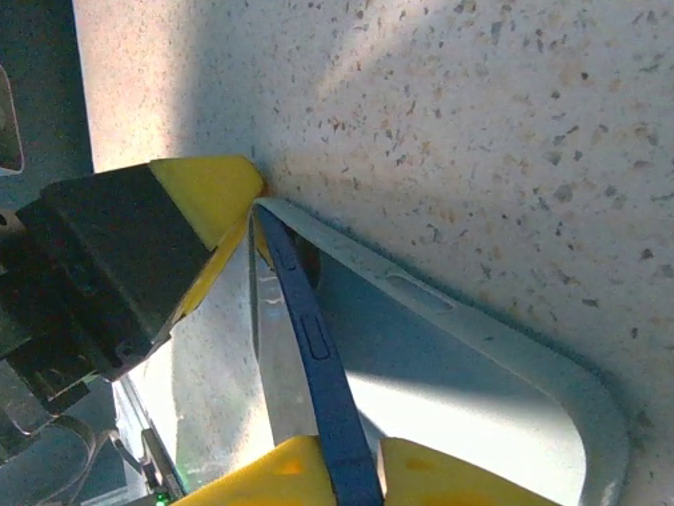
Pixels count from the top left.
The estimated depth of the dark blue phone at (312, 334) from the camera is 11.4 cm.
In camera coordinates, the spot at (602, 169) has a depth of 9.0 cm.
Of the pale grey phone case at (460, 376) and the spot at (637, 432), the one nearer the lens is the spot at (637, 432).
